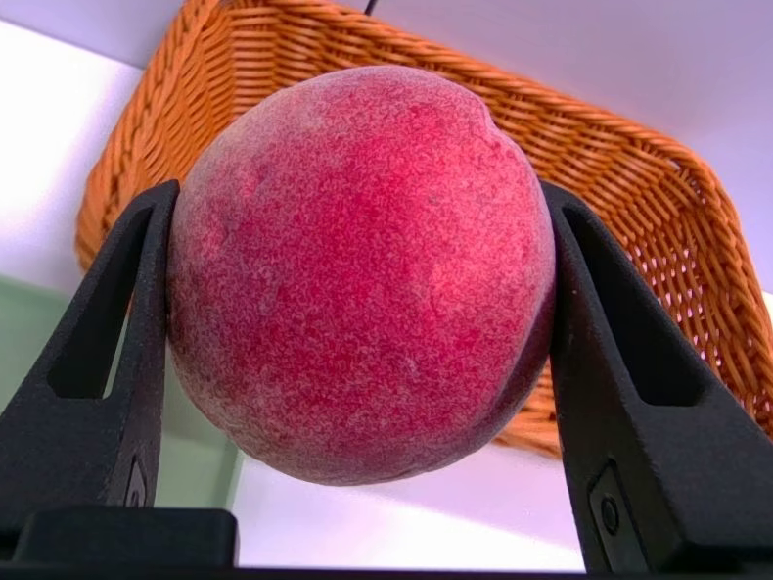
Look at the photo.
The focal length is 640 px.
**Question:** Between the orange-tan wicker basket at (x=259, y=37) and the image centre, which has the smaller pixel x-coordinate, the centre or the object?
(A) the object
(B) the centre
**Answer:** (A) the object

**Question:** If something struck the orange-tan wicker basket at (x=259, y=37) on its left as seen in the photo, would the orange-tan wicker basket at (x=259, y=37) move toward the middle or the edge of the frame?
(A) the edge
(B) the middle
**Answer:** (B) the middle

